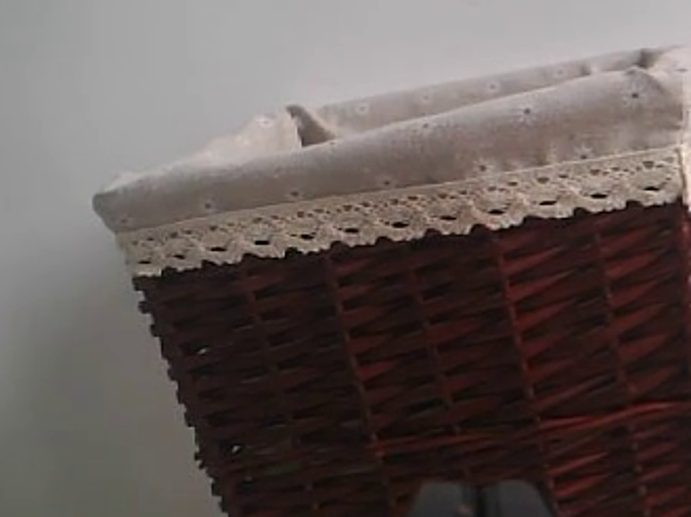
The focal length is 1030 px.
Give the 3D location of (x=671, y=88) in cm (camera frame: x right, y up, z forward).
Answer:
(14.0, 7.3, 43.4)

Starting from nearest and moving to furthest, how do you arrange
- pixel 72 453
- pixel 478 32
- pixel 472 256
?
pixel 472 256 → pixel 478 32 → pixel 72 453

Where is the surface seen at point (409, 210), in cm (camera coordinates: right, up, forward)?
(3.0, 2.3, 48.4)

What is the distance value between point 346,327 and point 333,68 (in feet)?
0.900

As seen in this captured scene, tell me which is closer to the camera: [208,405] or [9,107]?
[208,405]

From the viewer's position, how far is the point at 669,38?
2.138ft

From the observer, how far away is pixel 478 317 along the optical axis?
0.495 m

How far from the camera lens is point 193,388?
56.0cm

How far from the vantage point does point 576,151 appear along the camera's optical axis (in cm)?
45.3

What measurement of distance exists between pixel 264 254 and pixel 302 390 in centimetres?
7.5

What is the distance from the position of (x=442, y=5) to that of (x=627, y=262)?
293 mm

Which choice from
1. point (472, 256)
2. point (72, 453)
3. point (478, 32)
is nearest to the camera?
point (472, 256)

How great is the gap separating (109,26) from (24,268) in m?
0.213

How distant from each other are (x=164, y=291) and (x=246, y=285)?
4.7 cm

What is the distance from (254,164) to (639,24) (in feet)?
0.971

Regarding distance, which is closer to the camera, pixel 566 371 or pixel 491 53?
pixel 566 371

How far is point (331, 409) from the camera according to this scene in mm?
533

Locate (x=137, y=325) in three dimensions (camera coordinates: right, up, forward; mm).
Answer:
(-163, -53, 844)

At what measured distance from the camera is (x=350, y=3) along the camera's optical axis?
2.344 ft

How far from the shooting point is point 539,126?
452mm

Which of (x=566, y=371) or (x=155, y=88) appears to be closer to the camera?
(x=566, y=371)

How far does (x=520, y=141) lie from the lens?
45.7 cm

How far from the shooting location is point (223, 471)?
0.567m
